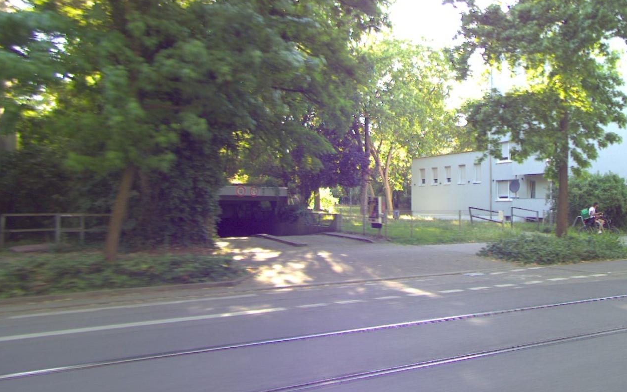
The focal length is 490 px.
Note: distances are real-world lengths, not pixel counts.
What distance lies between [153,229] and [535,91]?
12.2 metres

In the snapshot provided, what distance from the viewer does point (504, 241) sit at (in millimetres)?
13905

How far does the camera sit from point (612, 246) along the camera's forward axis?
561 inches

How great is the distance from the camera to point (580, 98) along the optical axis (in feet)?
43.9

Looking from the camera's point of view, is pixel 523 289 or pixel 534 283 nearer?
pixel 523 289

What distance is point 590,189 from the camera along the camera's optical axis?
75.2 feet

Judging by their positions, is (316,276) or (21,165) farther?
(21,165)

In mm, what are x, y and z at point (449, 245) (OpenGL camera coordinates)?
(4582, -1618, -16071)

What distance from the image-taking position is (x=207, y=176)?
15.7 m

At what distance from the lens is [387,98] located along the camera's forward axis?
130 ft

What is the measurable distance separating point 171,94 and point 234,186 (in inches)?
555

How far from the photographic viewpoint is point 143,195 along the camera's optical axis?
15.6 m

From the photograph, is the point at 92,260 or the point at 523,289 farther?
the point at 92,260

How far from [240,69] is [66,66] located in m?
2.89

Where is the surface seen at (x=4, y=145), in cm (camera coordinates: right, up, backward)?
(-1238, 195, -2164)

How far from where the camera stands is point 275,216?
30873 mm

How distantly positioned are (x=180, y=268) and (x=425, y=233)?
1144 centimetres

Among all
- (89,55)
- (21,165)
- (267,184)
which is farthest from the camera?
(267,184)

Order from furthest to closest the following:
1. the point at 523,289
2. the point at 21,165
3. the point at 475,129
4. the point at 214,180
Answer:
the point at 21,165 → the point at 214,180 → the point at 475,129 → the point at 523,289

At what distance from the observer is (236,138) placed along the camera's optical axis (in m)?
16.3

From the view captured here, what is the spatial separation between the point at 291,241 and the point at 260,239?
158cm

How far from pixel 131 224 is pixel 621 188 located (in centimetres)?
2253

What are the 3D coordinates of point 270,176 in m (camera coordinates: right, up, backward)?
(-2.54, 1.15, -30.37)
